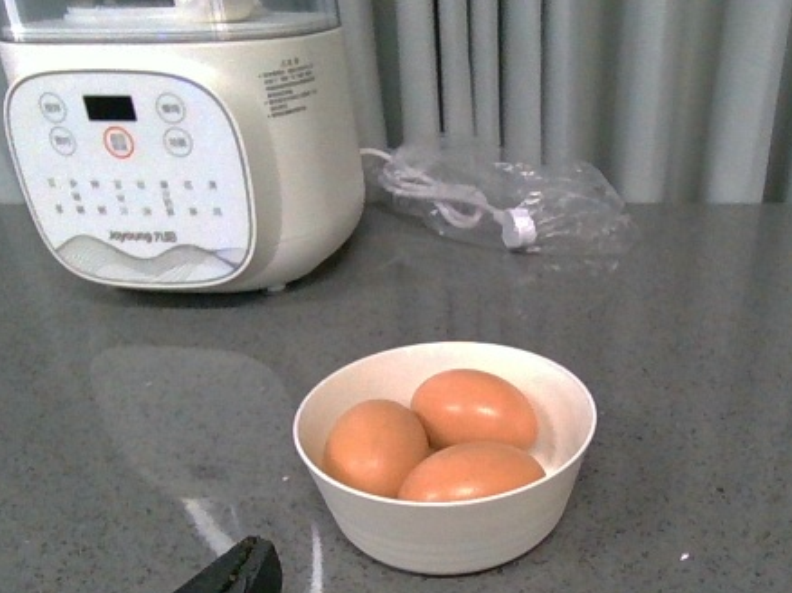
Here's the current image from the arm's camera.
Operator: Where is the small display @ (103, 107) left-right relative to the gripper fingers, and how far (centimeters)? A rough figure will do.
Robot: Something like 24 centimeters to the left.
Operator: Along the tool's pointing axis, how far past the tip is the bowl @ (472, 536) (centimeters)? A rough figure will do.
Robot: 12 centimeters in the pointing direction.
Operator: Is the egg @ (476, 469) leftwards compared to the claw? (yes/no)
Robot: Yes.
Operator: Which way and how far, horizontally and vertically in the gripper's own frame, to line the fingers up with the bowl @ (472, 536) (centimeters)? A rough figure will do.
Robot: The gripper should go 2 centimeters to the left and 10 centimeters down.
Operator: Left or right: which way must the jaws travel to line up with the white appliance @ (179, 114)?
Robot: Should be left.
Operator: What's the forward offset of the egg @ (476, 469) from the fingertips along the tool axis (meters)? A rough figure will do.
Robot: Approx. 0.14 meters.
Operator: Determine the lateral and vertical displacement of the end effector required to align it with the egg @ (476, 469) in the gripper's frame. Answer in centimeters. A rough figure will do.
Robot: To center the egg @ (476, 469) on the tool axis, the gripper moves 2 centimeters to the left and 8 centimeters down.
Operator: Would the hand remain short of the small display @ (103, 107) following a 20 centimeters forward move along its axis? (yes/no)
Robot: Yes.
